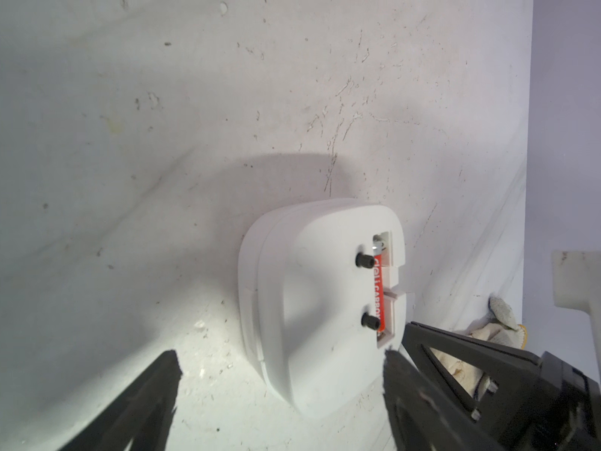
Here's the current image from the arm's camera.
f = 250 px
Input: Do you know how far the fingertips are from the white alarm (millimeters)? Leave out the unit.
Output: 26
